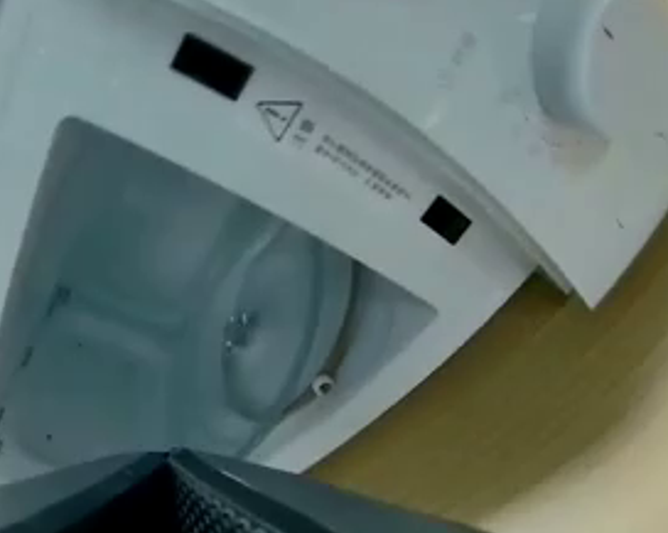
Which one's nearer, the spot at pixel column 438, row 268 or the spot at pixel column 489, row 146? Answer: The spot at pixel column 489, row 146.
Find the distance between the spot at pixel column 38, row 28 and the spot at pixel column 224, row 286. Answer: 344 millimeters.
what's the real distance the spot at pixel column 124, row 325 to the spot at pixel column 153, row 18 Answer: 406 millimeters.
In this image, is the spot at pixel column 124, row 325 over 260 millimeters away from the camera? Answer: Yes.
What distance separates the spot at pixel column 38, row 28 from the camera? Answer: 68 millimeters.
